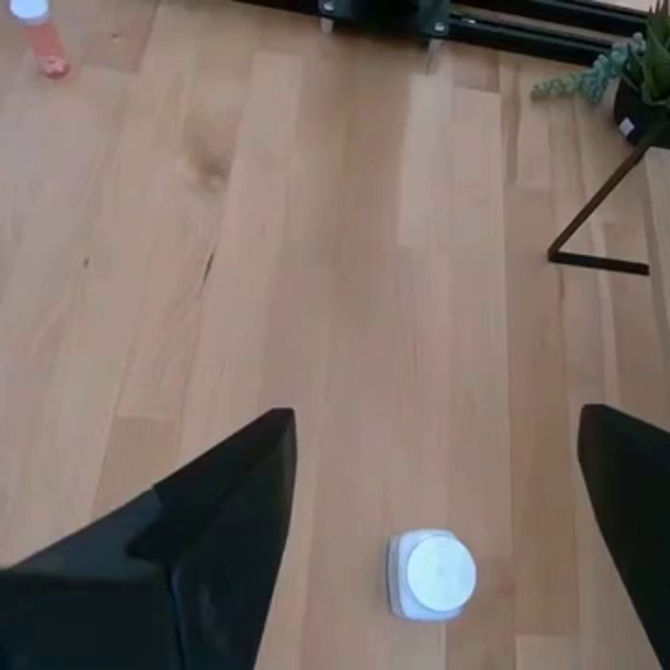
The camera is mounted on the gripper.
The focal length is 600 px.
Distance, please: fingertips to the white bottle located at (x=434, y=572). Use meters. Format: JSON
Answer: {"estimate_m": 0.244}
